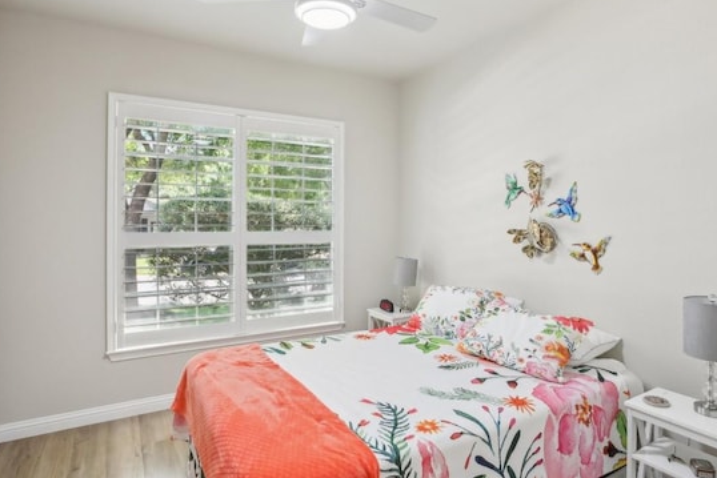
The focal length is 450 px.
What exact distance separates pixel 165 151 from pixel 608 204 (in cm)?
292

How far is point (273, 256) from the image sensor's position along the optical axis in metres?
3.69

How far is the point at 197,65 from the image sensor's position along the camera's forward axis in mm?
3359

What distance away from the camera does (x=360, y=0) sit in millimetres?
1970

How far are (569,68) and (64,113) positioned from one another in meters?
3.23

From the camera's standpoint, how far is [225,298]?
3.52 m

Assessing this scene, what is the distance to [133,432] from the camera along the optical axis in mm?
2998

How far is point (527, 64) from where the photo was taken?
2.91 metres

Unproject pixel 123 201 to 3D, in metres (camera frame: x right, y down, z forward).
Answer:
(-1.62, -0.26, 3.17)

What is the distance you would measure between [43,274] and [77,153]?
82 cm

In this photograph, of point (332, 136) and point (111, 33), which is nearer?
point (111, 33)

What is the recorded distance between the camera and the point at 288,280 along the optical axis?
3.77 metres

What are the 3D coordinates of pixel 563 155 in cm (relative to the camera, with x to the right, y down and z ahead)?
(126, -52, 270)

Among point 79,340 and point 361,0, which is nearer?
point 361,0

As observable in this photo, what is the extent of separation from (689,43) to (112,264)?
363 cm

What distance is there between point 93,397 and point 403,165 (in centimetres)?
302

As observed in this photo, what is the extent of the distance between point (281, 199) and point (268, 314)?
3.11ft

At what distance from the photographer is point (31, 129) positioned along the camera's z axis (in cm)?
292

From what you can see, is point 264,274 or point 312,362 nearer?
point 312,362

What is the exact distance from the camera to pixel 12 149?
2880 mm

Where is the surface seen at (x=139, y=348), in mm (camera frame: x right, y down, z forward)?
(-1546, 771, 3258)

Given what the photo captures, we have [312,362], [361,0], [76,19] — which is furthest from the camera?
[76,19]

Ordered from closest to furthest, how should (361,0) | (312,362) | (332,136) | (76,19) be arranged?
(361,0)
(312,362)
(76,19)
(332,136)
